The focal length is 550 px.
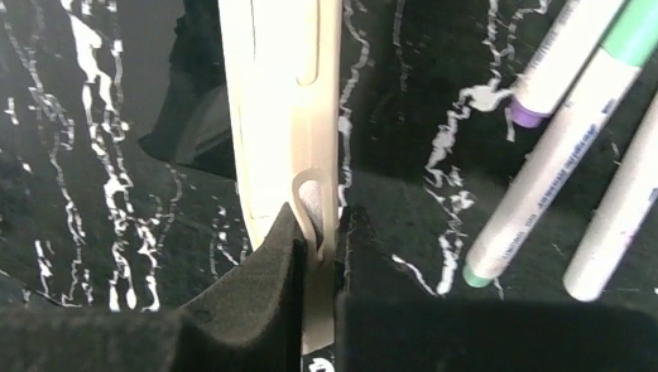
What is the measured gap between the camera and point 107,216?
1.009 ft

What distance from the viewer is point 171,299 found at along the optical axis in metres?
0.308

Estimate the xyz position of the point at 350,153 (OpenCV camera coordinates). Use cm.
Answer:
(0.9, -1.3, 21.3)

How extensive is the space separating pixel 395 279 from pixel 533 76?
0.097 metres

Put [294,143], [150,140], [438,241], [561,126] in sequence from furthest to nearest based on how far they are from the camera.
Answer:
1. [150,140]
2. [438,241]
3. [561,126]
4. [294,143]

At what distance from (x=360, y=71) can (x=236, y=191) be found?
0.088 m

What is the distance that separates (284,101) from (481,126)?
90 mm

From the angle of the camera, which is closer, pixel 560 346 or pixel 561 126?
pixel 560 346

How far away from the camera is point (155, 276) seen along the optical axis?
1.006ft

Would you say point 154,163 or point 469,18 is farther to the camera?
point 154,163

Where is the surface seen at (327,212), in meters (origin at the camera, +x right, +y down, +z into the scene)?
(0.000, 0.006, 0.126)

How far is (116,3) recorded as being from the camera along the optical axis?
0.244m

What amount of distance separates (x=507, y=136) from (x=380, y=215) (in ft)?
0.200

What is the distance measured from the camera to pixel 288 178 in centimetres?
12.4

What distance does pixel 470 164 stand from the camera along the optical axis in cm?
19.0

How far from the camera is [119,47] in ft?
0.832

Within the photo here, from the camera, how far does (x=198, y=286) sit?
0.292 meters

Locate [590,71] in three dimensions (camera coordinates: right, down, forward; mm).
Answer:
(75, -33, 152)

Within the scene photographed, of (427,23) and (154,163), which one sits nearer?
(427,23)

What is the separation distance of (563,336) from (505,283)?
0.178 m

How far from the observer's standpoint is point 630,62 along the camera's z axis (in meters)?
0.145

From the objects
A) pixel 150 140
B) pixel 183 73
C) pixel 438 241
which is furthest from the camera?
pixel 150 140
